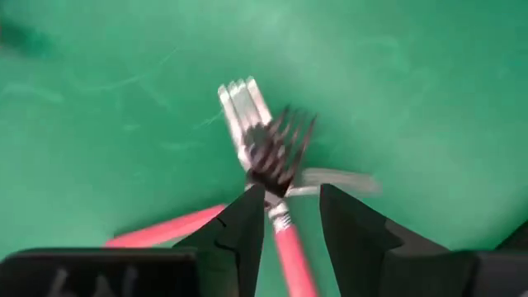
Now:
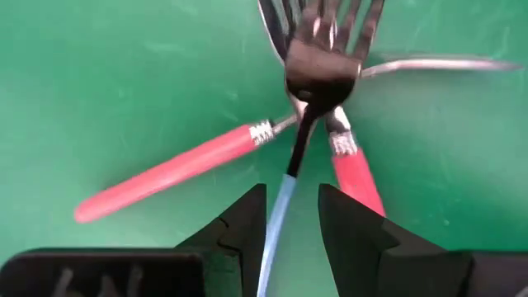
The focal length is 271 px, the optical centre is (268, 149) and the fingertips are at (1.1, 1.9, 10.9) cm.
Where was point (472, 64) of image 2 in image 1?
[357, 183]
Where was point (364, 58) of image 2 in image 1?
[294, 172]
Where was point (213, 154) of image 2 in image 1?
[201, 221]
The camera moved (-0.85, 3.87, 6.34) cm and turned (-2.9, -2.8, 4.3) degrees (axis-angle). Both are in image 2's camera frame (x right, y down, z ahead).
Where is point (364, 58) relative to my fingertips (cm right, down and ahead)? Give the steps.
Match in image 1: (294, 172)
Lens distortion: small
Corrected for the turn = (294, 172) rotated by (2.9, 2.8, -4.3) degrees = (308, 156)
Parallax in y = 156 - 58 = 98 px
Pixels from centre = 156 - 149 = 7 px
Depth = (focal length * move down - pixels from centre * move ahead) / parallax = (271 * 3.87 - 7 * 6.34) / 98 = (1048.77 - 44.38) / 98 = 1004.39 / 98 = 10.2 cm
Right of the camera = (x - centre x) * depth / focal length = (364 - 268) * 10.2 / 271 = 3.6 cm
Down from the camera = (y - centre y) * depth / focal length = (58 - 149) * 10.2 / 271 = -3.4 cm
From the fingertips = (right, down, depth) - fingertips = (3.6, -3.4, 10.2) - (1.1, 1.9, 10.9) = (2.5, -5.3, -0.7) cm
Between the fingers? no
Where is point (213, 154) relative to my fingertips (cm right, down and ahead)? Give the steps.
Match in image 1: (201, 221)
Lens distortion: small
Corrected for the turn = (201, 221) rotated by (2.9, 2.8, -4.3) degrees = (221, 210)
Parallax in y = 210 - 154 = 56 px
Pixels from centre = 210 - 149 = 61 px
Depth = (focal length * move down - pixels from centre * move ahead) / parallax = (271 * 3.87 - 61 * 6.34) / 56 = (1048.77 - 386.74) / 56 = 662.03 / 56 = 11.8 cm
Right of the camera = (x - centre x) * depth / focal length = (213 - 268) * 11.8 / 271 = -2.4 cm
Down from the camera = (y - centre y) * depth / focal length = (154 - 149) * 11.8 / 271 = 0.2 cm
From the fingertips = (right, down, depth) - fingertips = (-2.4, 0.2, 11.8) - (1.1, 1.9, 10.9) = (-3.5, -1.7, 0.9) cm
Between the fingers? maybe
